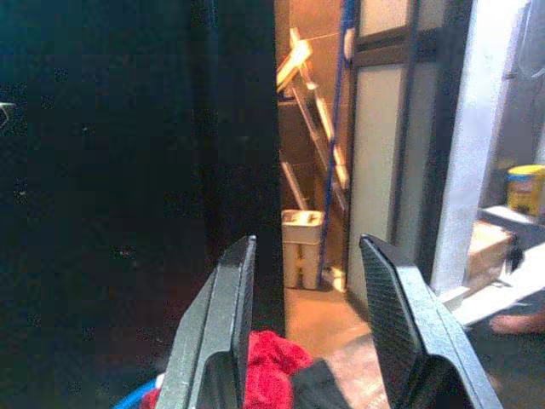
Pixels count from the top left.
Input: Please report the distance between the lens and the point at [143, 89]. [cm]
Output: The depth is 40.5 centimeters.
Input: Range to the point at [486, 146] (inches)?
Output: The camera is 44.4 inches from the point at [486, 146].
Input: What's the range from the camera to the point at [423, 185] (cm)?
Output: Depth: 107.7 centimeters.
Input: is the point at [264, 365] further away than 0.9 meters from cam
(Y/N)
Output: N.
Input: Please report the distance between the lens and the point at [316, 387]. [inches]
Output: Roughly 15.9 inches.
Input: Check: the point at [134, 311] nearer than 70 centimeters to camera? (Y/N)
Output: Y.
